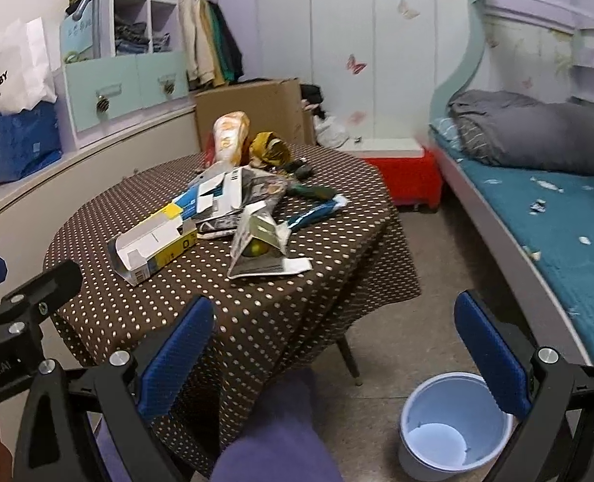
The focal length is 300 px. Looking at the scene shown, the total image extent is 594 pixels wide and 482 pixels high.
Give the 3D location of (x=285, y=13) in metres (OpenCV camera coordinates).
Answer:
(-0.121, -1.412, 1.487)

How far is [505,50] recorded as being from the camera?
4.239 ft

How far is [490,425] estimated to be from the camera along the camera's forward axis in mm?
499

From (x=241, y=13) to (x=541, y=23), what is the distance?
6.691ft

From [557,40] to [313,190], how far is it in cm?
229.7

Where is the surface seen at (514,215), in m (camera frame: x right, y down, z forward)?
(0.707, -0.069, 0.793)

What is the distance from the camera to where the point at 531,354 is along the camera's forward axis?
63mm

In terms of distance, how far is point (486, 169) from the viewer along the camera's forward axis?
3.736 feet

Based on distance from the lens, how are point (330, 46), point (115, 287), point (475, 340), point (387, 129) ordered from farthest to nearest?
point (387, 129), point (330, 46), point (115, 287), point (475, 340)

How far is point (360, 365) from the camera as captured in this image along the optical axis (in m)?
0.926

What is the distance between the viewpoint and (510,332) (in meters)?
0.073

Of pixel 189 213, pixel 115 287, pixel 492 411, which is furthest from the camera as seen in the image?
pixel 492 411

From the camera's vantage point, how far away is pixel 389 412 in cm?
75.7

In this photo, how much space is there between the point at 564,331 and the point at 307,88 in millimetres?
1698

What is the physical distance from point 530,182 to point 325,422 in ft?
4.031

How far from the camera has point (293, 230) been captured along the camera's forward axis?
1.077ft

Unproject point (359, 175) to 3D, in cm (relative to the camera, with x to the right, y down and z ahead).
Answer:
(9.7, -10.2, 45.1)

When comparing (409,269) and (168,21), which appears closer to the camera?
(409,269)

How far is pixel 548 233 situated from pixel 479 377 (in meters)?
0.502

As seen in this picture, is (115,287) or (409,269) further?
(409,269)

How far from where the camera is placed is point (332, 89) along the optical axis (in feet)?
5.657

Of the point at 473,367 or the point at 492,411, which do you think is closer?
the point at 492,411

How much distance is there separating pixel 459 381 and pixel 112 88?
140.4 centimetres
